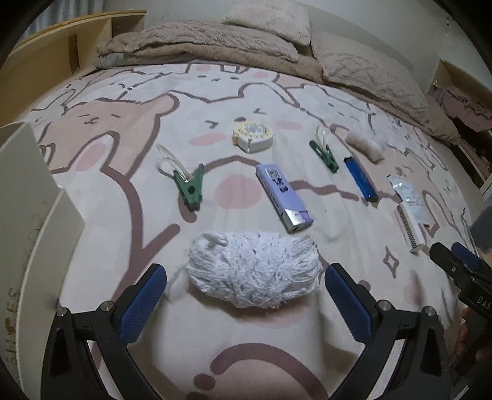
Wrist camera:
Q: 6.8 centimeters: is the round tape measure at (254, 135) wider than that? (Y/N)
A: N
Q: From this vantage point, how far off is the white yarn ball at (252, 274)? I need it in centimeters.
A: approx. 9.5 centimeters
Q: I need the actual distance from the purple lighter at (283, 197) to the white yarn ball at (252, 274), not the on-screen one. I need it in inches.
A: approx. 3.5 inches
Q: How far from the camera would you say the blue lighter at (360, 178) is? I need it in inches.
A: approx. 8.5 inches
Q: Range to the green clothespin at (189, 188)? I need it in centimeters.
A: approx. 16.5 centimeters
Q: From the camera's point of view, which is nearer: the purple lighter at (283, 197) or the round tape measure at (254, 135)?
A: the purple lighter
